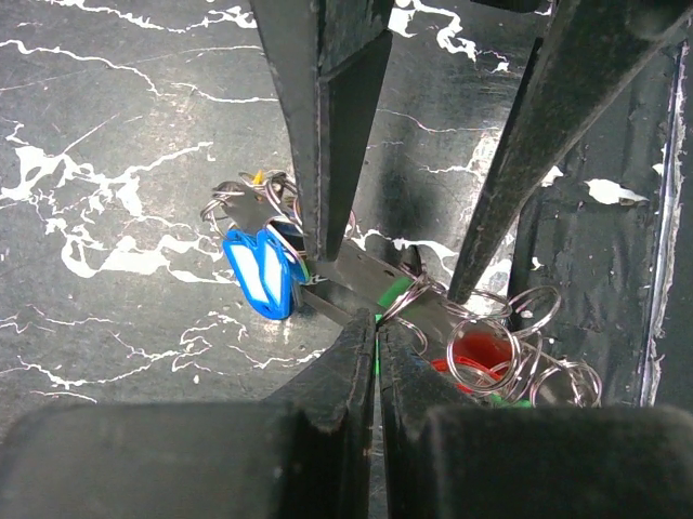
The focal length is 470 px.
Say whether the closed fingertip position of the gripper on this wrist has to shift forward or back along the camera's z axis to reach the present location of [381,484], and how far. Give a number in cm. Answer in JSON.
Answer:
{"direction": "forward", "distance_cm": 6.6}

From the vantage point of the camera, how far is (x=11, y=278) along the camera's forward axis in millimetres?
235

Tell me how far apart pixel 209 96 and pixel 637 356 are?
9.76 inches

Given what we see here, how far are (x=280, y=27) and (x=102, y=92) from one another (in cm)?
19.8

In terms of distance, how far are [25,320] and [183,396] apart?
0.084m

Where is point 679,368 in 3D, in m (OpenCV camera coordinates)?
(0.161, 0.052, 0.211)

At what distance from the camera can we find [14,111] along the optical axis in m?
0.246

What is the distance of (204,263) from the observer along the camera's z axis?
231 millimetres

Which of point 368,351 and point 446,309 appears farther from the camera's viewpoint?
point 446,309

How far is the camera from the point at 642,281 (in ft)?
0.722

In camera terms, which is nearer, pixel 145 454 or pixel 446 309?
pixel 145 454

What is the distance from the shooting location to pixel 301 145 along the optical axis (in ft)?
0.333

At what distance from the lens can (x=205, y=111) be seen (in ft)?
0.788

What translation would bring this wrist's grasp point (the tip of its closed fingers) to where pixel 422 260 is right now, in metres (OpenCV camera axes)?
(0.028, -0.019, 0.076)

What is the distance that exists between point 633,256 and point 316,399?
208 mm

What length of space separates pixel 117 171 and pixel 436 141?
15.9 cm

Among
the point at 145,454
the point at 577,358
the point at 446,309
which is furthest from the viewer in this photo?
the point at 577,358

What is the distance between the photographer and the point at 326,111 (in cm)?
9.5

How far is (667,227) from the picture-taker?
221mm

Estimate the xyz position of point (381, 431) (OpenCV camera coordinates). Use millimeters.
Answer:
(17, 81, 217)

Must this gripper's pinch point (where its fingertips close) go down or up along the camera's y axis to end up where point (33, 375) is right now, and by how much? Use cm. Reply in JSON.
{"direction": "down", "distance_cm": 3.6}

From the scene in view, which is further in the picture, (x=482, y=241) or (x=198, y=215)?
(x=198, y=215)

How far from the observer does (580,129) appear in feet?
0.260

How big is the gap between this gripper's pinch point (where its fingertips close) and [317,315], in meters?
0.080

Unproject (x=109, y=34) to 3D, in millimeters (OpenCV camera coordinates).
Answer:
(-120, -115, 248)

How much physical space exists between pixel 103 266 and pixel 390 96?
6.43 inches

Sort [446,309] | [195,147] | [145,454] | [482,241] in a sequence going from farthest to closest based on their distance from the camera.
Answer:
1. [195,147]
2. [446,309]
3. [482,241]
4. [145,454]
